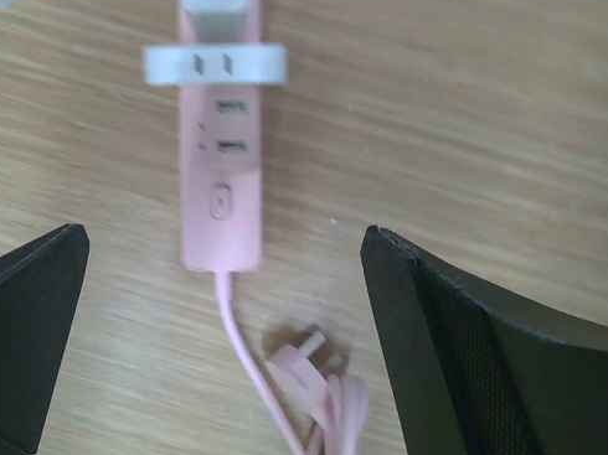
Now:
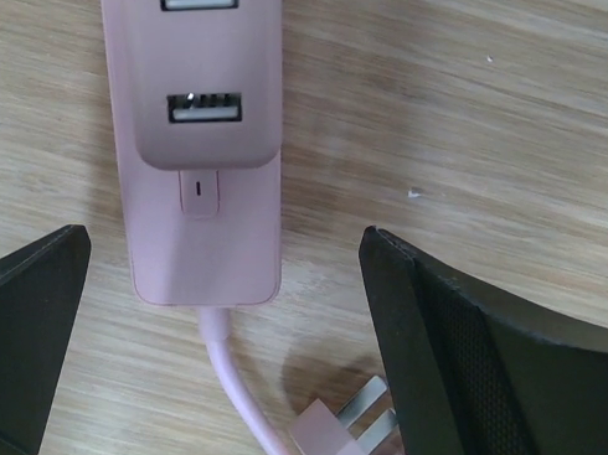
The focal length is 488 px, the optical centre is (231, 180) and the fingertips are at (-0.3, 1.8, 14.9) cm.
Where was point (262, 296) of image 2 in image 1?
[253, 265]
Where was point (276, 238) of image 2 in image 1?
[259, 230]
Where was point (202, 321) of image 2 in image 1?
[217, 287]
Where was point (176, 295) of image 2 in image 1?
[204, 263]
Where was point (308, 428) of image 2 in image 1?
[279, 358]
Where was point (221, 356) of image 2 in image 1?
[227, 314]
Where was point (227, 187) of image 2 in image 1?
[233, 201]
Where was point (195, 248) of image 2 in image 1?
[216, 234]
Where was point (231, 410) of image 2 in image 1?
[232, 364]
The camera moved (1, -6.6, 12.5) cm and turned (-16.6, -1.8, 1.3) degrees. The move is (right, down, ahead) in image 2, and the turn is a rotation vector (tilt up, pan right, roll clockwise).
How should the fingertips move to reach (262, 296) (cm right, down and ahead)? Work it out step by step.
In image 1: (253, 265)
Lens distortion: small
Corrected for the turn = (253, 265) rotated by (16.6, 1.8, -1.3) degrees = (269, 122)
Shift in y = 122 - 296 = -174 px
Pixels from centre = 122 - 180 = -58 px
Depth = (focal length · move down - pixels from centre · move ahead) / shift = (488 · (-6.6) - (-58) · 12.5) / (-174) = (-3220.8 - (-725)) / (-174) = -2495.8 / (-174) = 14.3 cm
Right of the camera = (x - centre x) · depth / focal length = (262 - 231) · 14.3 / 488 = 0.9 cm
Down from the camera = (y - centre y) · depth / focal length = (296 - 180) · 14.3 / 488 = 3.4 cm
From the fingertips = (right, down, depth) - fingertips = (0.9, 3.4, 14.3) - (-0.3, 1.8, 14.9) = (1.2, 1.6, -0.6) cm
Between the fingers? yes
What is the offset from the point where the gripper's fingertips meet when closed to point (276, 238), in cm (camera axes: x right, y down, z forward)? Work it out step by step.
In image 1: (259, 230)
Lens distortion: small
Corrected for the turn = (259, 230) rotated by (16.6, 1.8, -1.3) degrees = (274, 86)
Shift in y = 86 - 238 = -152 px
Pixels from centre = 86 - 180 = -94 px
Depth = (focal length · move down - pixels from centre · move ahead) / shift = (488 · (-6.6) - (-94) · 12.5) / (-152) = (-3220.8 - (-1175)) / (-152) = -2045.8 / (-152) = 13.5 cm
Right of the camera = (x - centre x) · depth / focal length = (276 - 231) · 13.5 / 488 = 1.2 cm
Down from the camera = (y - centre y) · depth / focal length = (238 - 180) · 13.5 / 488 = 1.6 cm
From the fingertips = (right, down, depth) - fingertips = (1.2, 1.6, 13.5) - (-0.3, 1.8, 14.9) = (1.5, -0.2, -1.4) cm
Between the fingers? maybe
